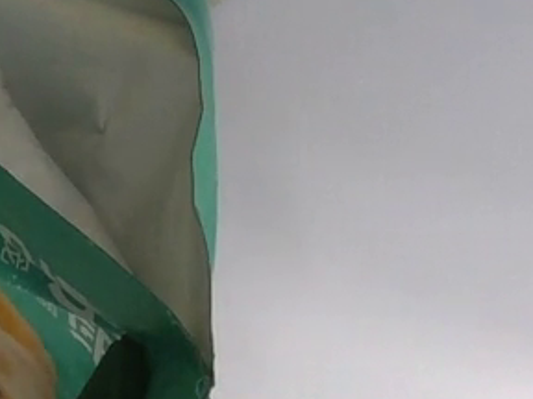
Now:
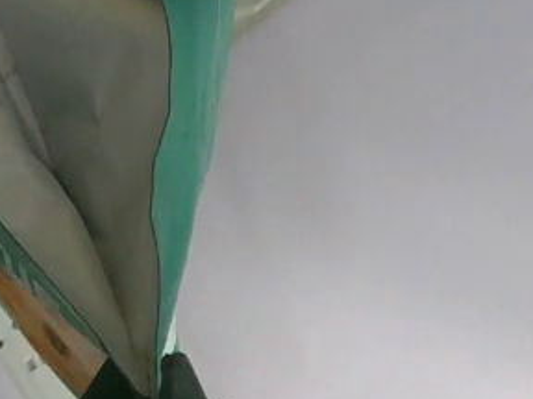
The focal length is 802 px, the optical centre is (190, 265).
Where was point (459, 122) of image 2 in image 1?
[399, 114]
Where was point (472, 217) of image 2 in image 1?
[420, 207]
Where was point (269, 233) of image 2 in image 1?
[217, 241]
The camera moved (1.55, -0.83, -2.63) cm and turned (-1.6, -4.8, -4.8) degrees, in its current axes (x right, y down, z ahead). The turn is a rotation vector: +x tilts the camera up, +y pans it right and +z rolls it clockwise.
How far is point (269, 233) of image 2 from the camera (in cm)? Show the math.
Same point in image 1: (217, 241)
Lens distortion: small
Without the rotation = (217, 241) rotated by (1.6, 4.8, 4.8) degrees = (287, 224)
Parallax in x = 287 - 269 = 18 px
Pixels from centre = 287 - 190 = 97 px
Depth = (focal length · move right - pixels from centre · move ahead) / parallax = (802 · 1.55 - 97 · (-2.63)) / 18 = (1243.1 - (-255.11)) / 18 = 1498.21 / 18 = 83.2 cm
